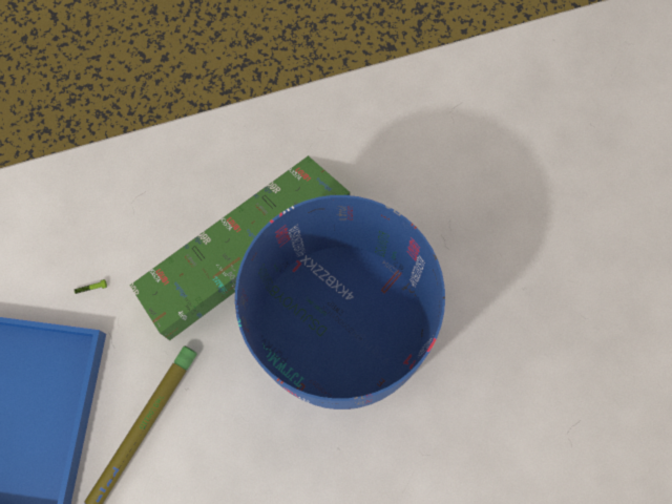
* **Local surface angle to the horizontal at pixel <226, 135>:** 0 degrees
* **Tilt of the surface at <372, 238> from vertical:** 3 degrees
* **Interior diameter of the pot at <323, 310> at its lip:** 11.6 cm
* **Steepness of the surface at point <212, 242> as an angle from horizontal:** 32 degrees
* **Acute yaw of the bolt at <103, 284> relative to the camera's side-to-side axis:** 15 degrees
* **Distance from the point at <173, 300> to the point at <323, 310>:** 10.1 cm
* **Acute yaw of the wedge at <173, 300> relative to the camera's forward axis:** 56 degrees
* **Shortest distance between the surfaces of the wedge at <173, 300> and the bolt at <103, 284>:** 1.5 cm
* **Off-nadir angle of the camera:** 15 degrees
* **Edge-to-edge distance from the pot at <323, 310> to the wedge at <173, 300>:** 0.6 cm
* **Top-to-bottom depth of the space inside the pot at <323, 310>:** 9.8 cm
